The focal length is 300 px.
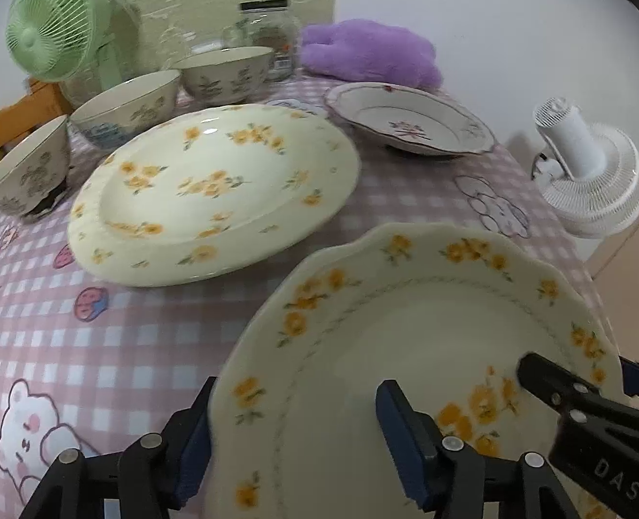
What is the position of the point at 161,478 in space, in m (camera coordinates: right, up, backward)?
(-0.040, -0.053, -0.052)

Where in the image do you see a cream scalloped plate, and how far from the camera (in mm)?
[420,335], 133 mm

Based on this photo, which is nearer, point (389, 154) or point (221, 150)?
point (221, 150)

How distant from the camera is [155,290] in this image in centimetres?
15.4

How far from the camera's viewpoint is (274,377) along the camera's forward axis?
0.102m

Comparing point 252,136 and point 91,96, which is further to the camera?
point 91,96

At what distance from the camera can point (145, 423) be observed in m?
0.106

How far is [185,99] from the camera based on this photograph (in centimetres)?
35.9

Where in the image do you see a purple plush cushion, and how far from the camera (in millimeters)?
(371, 53), 369 millimeters

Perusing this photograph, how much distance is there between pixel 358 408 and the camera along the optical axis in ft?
0.368

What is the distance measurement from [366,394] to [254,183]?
0.158 m

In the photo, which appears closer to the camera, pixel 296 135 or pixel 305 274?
pixel 305 274

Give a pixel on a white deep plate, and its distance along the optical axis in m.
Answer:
[410,121], 0.302 m

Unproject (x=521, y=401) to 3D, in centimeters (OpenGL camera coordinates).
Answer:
(10.6, -6.7, -11.5)

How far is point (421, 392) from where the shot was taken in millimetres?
120

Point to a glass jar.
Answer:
[268, 34]

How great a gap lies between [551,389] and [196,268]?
0.168m

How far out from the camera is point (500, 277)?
14.2cm

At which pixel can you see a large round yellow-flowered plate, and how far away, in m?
(209,194), 0.201 m

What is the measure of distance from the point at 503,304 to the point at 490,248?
3.1 centimetres

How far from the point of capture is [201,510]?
0.276 ft

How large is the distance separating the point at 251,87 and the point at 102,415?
0.342 m

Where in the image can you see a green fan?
(49, 29)
